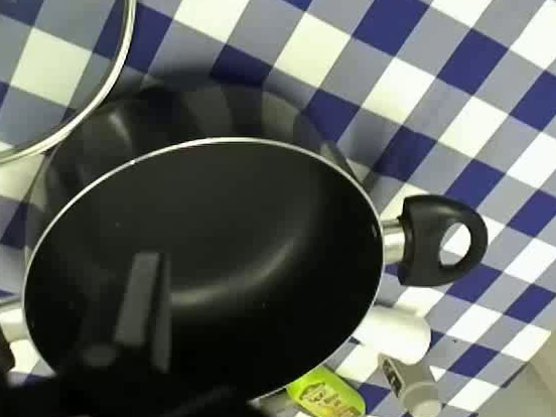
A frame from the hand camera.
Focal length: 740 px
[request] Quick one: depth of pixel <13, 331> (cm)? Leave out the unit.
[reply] 49.7
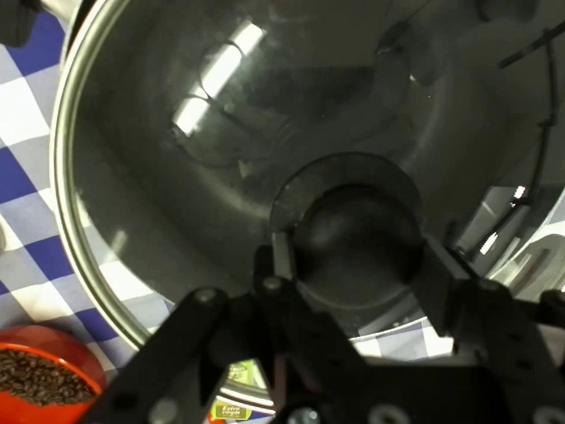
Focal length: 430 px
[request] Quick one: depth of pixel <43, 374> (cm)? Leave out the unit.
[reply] 39.2
